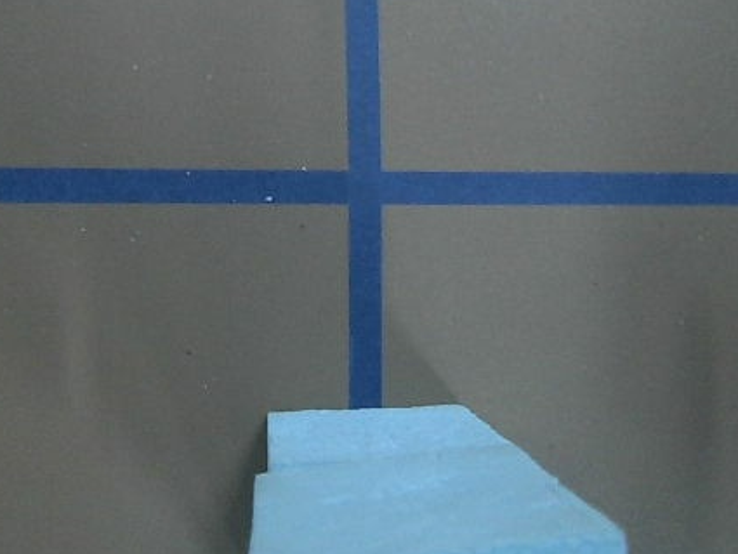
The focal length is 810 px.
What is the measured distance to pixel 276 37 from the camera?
23.5 centimetres

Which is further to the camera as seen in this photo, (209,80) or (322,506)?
(209,80)

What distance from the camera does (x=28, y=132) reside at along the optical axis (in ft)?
0.750

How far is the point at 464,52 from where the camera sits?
0.242 m

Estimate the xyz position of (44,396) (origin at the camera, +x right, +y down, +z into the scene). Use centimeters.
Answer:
(-9.3, 3.4, 23.3)

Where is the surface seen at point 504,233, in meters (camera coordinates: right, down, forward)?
(0.041, -0.013, 0.246)

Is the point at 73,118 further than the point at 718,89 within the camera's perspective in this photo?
No

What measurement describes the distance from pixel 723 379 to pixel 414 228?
110 mm

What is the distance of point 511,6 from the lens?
243mm

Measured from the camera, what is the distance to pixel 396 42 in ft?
0.786

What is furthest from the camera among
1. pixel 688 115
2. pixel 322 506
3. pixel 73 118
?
pixel 688 115

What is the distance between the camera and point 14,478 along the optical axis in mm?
233

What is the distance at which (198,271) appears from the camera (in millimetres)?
236

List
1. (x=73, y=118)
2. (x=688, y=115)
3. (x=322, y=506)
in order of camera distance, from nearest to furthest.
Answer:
(x=322, y=506), (x=73, y=118), (x=688, y=115)

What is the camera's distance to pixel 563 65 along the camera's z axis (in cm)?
24.6

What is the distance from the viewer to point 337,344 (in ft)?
0.794

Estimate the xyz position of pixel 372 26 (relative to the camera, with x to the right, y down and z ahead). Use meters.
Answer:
(0.001, -0.075, 0.238)

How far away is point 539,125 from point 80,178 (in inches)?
5.41

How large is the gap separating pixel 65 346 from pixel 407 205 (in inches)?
4.24

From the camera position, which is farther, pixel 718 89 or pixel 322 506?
pixel 718 89

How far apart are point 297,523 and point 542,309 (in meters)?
0.129

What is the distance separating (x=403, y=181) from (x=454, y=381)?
0.062 meters

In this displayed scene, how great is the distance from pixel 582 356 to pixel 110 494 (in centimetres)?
14.7
